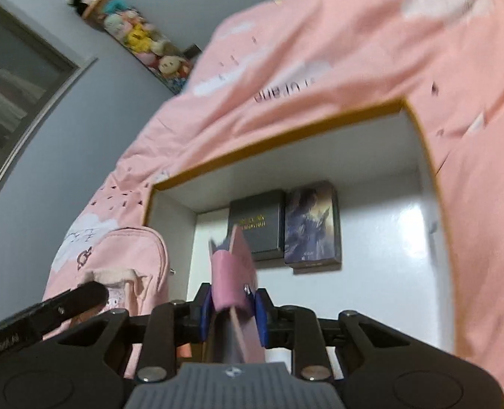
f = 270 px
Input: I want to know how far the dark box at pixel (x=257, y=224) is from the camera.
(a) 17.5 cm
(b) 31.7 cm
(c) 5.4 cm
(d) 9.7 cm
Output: b
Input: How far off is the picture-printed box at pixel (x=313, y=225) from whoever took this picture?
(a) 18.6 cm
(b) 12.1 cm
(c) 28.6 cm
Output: c
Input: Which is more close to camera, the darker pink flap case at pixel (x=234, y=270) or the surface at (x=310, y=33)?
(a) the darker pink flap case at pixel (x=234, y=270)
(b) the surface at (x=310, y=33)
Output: a
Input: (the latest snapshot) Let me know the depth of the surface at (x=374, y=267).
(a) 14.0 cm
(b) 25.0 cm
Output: b
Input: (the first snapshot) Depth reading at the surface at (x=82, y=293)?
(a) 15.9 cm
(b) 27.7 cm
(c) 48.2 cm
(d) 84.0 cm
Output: a
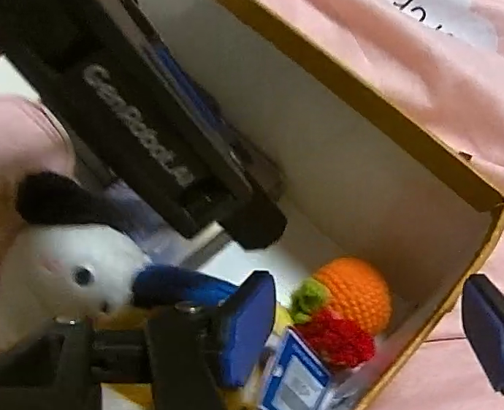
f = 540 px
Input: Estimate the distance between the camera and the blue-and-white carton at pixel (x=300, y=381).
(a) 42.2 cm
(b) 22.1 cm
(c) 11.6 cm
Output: b
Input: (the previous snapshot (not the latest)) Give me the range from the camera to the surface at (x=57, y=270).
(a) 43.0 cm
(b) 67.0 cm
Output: a
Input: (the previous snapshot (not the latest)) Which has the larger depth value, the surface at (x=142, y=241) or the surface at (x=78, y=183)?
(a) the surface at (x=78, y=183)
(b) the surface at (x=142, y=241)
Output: a
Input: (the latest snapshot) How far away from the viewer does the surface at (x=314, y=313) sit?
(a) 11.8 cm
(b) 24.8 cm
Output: b
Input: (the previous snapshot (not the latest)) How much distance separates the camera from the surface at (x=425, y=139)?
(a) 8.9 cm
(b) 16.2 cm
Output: b
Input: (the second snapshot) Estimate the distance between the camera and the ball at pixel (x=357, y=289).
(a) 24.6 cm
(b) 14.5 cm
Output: a
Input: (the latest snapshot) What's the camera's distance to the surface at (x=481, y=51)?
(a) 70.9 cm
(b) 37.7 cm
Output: b
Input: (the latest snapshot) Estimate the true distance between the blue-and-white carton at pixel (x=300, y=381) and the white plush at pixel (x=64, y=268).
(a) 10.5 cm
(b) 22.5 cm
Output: a
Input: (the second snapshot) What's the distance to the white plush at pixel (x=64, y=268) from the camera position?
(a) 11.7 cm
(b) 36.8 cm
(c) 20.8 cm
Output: c
